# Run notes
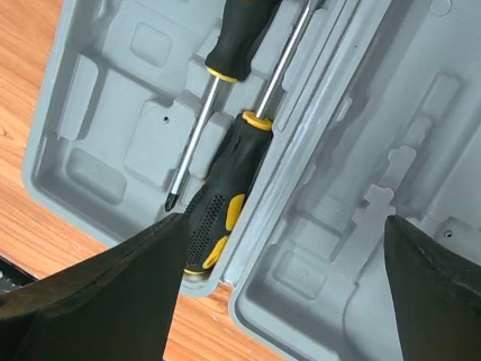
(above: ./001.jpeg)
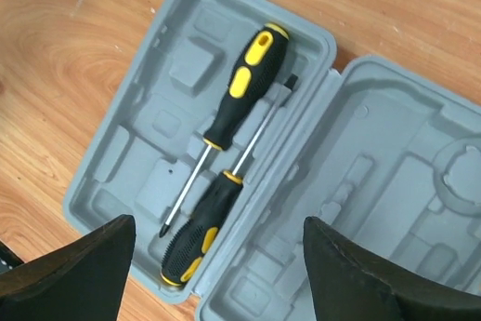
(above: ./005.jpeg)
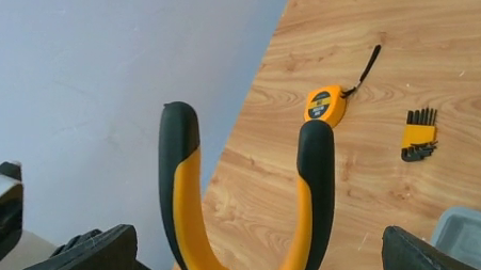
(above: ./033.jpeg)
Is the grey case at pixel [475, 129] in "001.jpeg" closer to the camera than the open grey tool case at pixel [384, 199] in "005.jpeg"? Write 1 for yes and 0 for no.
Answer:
1
